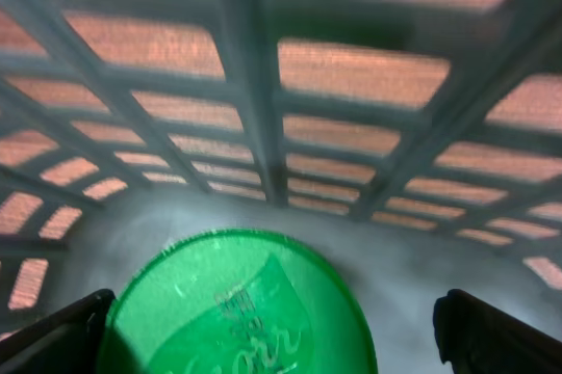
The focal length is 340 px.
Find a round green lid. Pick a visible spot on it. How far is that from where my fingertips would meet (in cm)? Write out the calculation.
Where the fingertips would meet: pixel (279, 307), depth ≈ 9.5 cm
Round green lid: pixel (236, 306), depth ≈ 7.5 cm
Forward = object depth − fingertip depth = 7.5 − 9.5 = -2.0 cm
Right of the fingertips ≈ -0.9 cm
Down from the fingertips ≈ -0.7 cm
Total distance = √(forward² + right² + down²) = √((-2.0)² + (-0.9)² + (-0.7)²) = 2.3 cm
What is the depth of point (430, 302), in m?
0.15
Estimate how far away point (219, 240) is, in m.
0.08
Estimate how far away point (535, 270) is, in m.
0.13
